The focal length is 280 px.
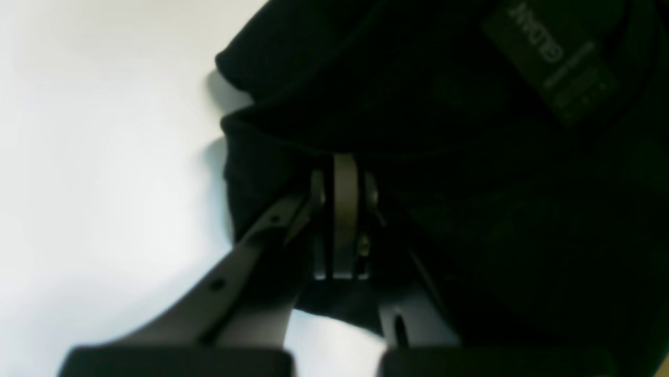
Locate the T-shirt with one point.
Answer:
(470, 183)

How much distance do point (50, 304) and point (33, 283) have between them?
11 millimetres

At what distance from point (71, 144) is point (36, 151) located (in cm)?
1.3

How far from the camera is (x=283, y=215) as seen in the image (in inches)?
3.34

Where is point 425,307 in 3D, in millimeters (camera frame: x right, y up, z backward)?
(19, -25, -63)

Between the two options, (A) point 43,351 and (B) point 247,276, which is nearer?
(B) point 247,276

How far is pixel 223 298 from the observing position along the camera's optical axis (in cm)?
5.7

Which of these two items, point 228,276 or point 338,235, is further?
point 338,235

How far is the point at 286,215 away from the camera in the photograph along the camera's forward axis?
0.278 ft

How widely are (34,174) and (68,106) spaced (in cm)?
3.0

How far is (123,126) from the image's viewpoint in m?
0.115

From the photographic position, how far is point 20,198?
110 mm

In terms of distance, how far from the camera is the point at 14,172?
0.356ft

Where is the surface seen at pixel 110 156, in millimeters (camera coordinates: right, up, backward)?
(-94, 14, -115)

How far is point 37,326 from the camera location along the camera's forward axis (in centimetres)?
11.3

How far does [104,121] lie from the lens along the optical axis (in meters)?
0.113
